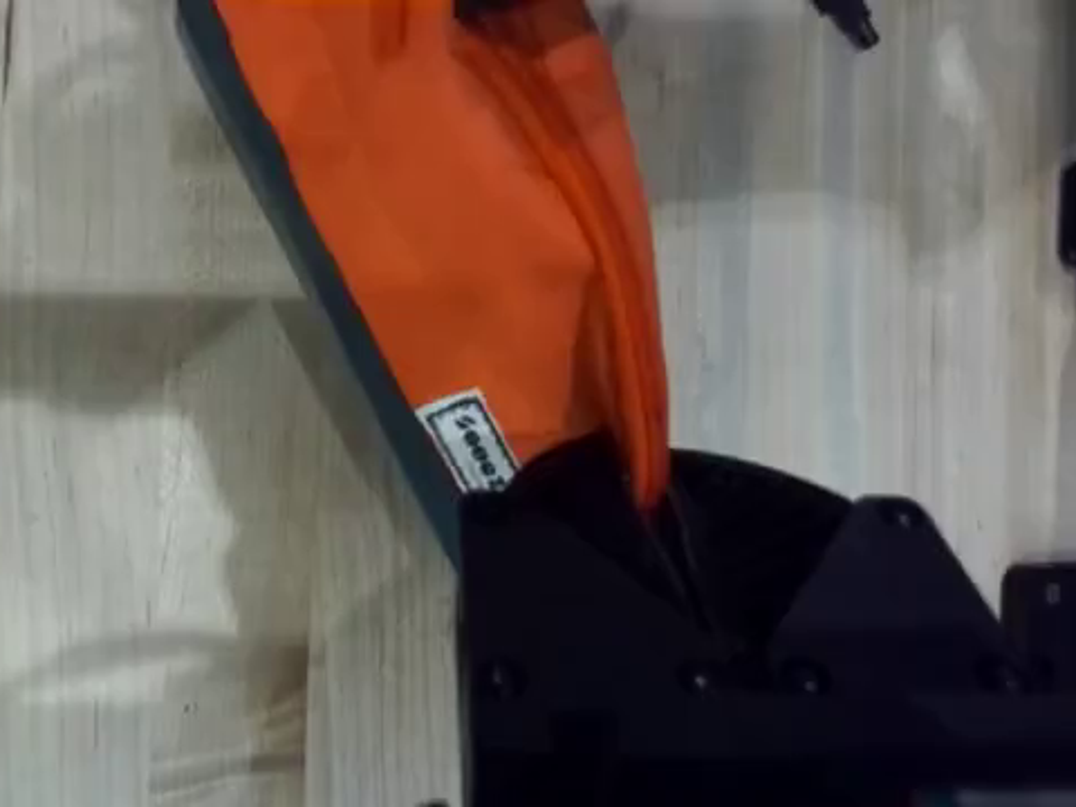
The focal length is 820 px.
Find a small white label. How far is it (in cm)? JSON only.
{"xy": [467, 440], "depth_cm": 20.3}
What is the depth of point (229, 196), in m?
0.252
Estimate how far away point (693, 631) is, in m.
0.135
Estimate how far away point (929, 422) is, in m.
0.330
